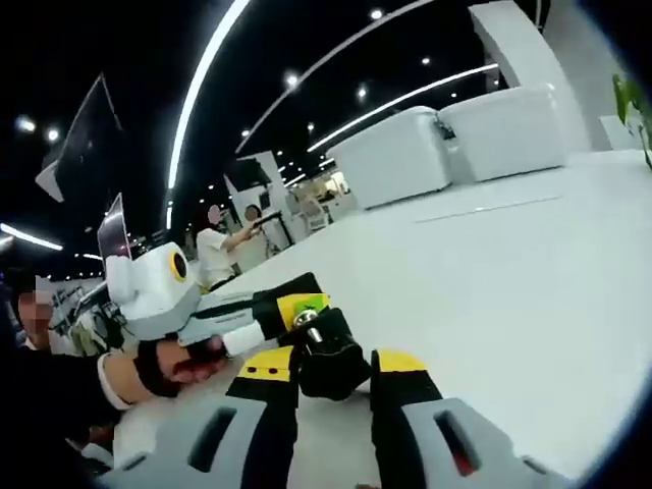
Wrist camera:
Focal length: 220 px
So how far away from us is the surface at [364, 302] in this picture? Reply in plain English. About 206 mm from the camera.
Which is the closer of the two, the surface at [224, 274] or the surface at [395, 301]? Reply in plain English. It looks like the surface at [395, 301] is nearer.
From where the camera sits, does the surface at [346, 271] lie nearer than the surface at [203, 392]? No
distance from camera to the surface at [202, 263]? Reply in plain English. 1399 mm from the camera.
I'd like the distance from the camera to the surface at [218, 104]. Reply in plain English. 2406 mm, roughly.
